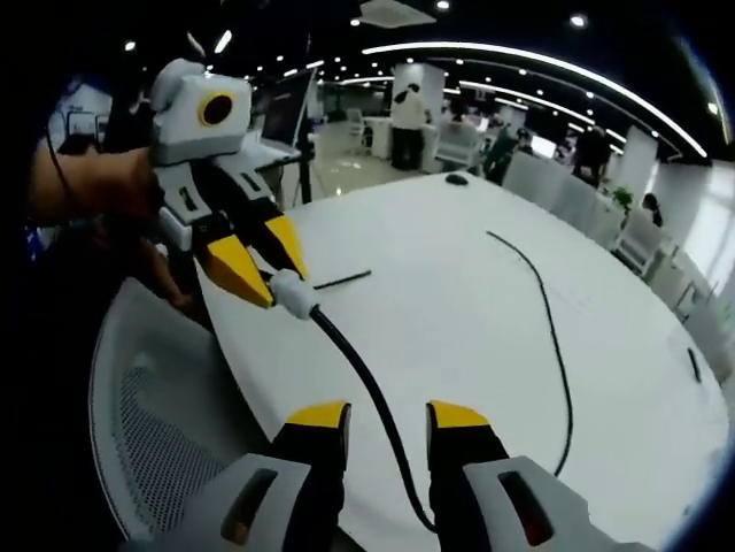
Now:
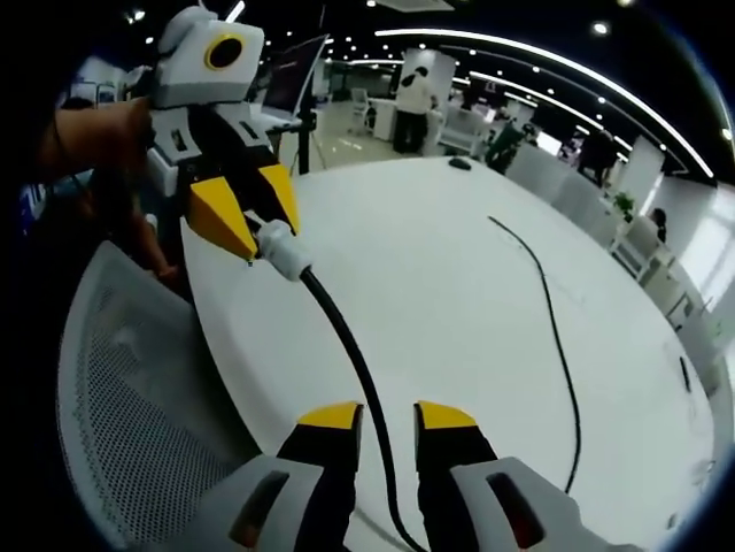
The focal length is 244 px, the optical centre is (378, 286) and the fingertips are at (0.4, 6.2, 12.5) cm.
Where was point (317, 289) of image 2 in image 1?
[326, 324]
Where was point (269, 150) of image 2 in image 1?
[271, 201]
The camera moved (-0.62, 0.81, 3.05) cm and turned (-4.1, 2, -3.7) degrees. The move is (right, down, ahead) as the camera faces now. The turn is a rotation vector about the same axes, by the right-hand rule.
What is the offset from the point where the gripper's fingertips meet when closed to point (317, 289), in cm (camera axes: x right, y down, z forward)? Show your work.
Match in image 1: (326, 324)
Lens distortion: small
Without the rotation = (326, 324) rotated by (4.1, -2, 3.7) degrees = (316, 303)
Shift in y = 303 - 289 = 14 px
Pixels from centre = 303 - 286 = 17 px
Depth = (focal length * move down - pixels from centre * move ahead) / shift = (244 * 0.81 - 17 * 3.05) / 14 = (197.64 - 51.85) / 14 = 145.79 / 14 = 10.4 cm
Right of the camera = (x - centre x) * depth / focal length = (317 - 378) * 10.4 / 244 = -2.6 cm
Down from the camera = (y - centre y) * depth / focal length = (289 - 286) * 10.4 / 244 = 0.1 cm
Offset = (right, down, depth) - fingertips = (-2.6, 0.1, 10.4) - (0.4, 6.2, 12.5) = (-3.0, -6.1, -2.1) cm
If I closed now, would that point be between the fingertips? no
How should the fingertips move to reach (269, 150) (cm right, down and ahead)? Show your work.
Match in image 1: (271, 201)
Lens distortion: too large to triangulate
Depth: about 13.1 cm
Right of the camera: about -7.2 cm
Down from the camera: about -9.0 cm
Offset = (right, down, depth) - fingertips = (-7.2, -9.0, 13.1) - (0.4, 6.2, 12.5) = (-7.6, -15.2, 0.6) cm
If I closed now, would that point be between the fingertips? no
